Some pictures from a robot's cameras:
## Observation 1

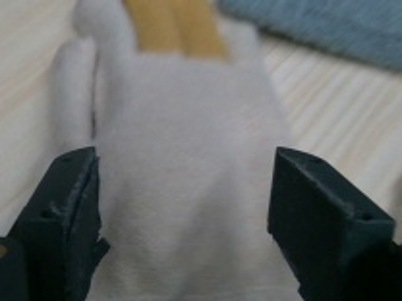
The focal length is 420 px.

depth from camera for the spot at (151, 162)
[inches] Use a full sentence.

The z-distance from the camera to the spot at (151, 162) is 4.8 in.

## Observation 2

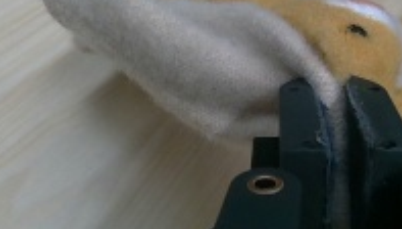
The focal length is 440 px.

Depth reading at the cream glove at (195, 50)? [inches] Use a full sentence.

The estimated depth of the cream glove at (195, 50) from the camera is 5.4 in.

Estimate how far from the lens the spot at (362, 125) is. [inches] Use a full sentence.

Seen from the camera, the spot at (362, 125) lies at a depth of 3.3 in.

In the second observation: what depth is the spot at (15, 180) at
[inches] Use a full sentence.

The spot at (15, 180) has a depth from the camera of 7.3 in.

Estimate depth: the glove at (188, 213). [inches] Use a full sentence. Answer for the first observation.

The glove at (188, 213) lies at roughly 4.9 in from the camera.

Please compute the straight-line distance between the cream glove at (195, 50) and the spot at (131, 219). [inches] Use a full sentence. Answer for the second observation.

The vector from the cream glove at (195, 50) to the spot at (131, 219) has a length of 3.0 in.

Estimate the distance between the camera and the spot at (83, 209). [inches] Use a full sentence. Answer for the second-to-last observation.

The camera is separated from the spot at (83, 209) by 3.1 in.

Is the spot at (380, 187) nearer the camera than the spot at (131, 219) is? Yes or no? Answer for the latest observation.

yes

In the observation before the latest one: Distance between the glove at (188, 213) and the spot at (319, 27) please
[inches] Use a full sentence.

The spot at (319, 27) lies at a distance from the glove at (188, 213) of about 4.3 in.

